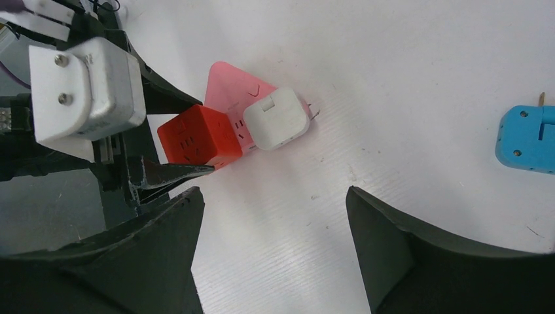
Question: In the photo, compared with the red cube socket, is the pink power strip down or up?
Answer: Up

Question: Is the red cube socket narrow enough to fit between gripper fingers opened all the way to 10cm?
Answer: Yes

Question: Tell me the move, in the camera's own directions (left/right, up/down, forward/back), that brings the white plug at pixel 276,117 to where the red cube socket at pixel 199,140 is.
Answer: Left by 7.3cm, down by 2.6cm and back by 2.8cm

